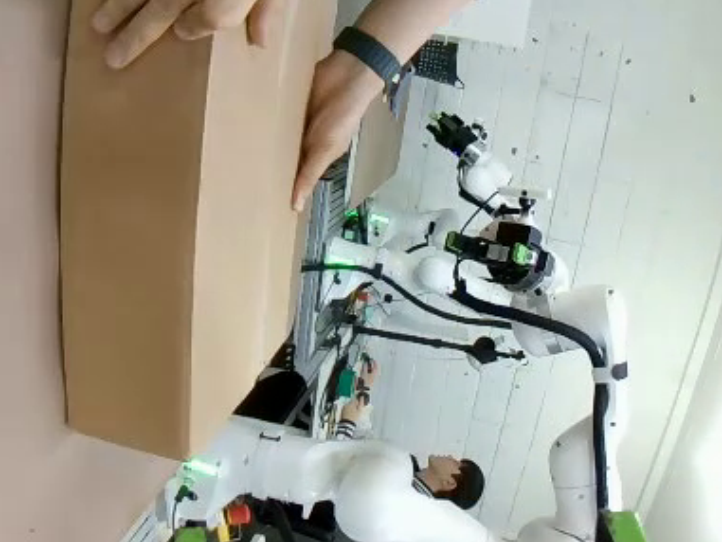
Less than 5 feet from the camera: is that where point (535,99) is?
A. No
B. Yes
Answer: A. No
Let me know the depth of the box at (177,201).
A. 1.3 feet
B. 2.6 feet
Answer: A. 1.3 feet
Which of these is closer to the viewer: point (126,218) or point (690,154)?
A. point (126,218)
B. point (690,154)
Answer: A. point (126,218)
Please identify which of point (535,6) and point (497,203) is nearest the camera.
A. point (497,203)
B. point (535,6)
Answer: A. point (497,203)
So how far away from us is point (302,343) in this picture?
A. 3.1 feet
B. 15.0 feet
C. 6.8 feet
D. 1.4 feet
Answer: C. 6.8 feet
